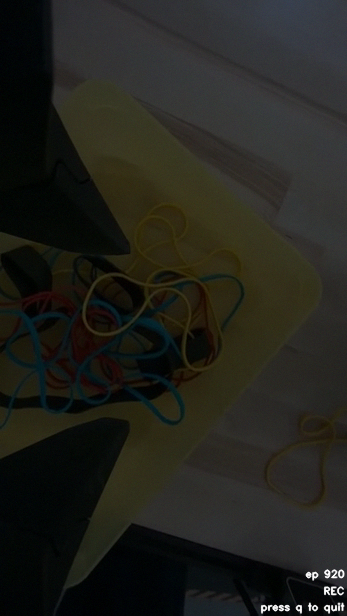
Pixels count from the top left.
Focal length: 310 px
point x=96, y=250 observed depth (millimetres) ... 98
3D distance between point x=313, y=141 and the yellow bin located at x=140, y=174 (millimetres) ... 142
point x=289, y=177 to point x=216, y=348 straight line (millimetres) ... 150
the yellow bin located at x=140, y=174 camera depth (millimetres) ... 238
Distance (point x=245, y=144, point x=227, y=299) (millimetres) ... 122
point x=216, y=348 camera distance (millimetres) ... 255
